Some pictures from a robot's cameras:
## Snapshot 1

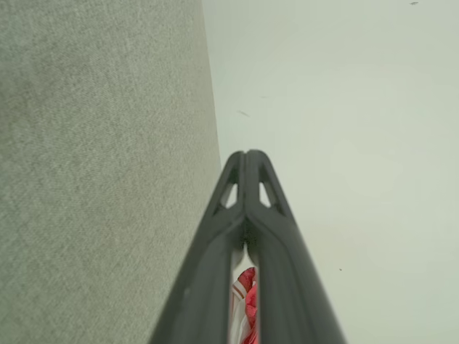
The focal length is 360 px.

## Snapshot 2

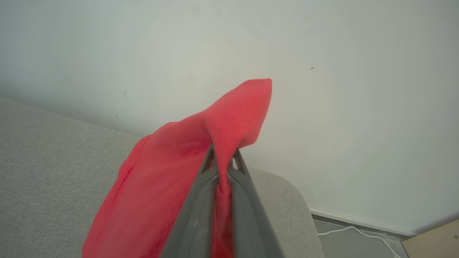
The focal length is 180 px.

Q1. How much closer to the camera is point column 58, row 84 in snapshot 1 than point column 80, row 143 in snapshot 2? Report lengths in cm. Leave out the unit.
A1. 7.2

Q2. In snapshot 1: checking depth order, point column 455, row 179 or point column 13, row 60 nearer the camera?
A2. point column 13, row 60

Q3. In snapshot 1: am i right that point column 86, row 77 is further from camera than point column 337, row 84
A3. no

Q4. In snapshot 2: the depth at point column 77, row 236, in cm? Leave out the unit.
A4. 16.0

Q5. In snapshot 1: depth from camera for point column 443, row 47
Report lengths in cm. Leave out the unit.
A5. 39.5

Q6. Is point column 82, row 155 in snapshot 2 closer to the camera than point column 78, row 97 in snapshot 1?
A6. no

